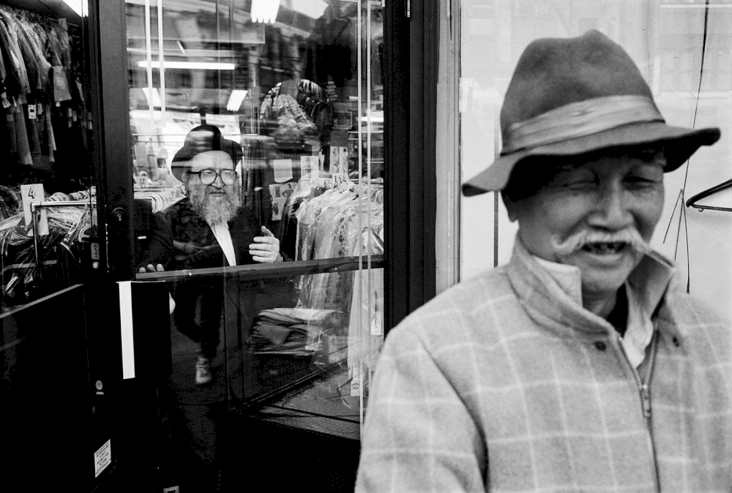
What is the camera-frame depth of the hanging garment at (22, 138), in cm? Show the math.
Opposite edges: (15, 104), (26, 165)
True size parallel to the image plane ≈ 33.2 cm
Size in the image = √((26 − 15)² + (165 − 104)²) = 62 px
Focal length ≈ 650 px
Distance from the camera = focal length × true size / size in the image = 650 × 33.2 / 62 = 348.1 cm
